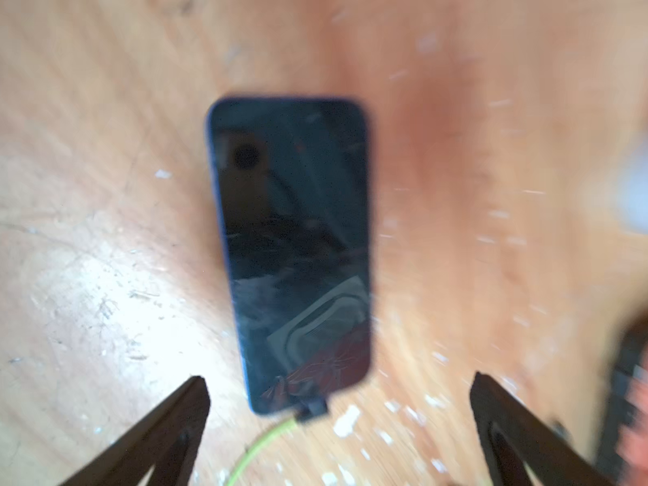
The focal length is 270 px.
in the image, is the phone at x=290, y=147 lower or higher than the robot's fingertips higher
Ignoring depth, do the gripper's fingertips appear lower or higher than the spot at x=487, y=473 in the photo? higher
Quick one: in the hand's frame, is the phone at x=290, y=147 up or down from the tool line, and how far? up 2.6 in
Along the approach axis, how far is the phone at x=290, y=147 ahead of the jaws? 2.7 in
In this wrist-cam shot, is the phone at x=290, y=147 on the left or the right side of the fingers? left
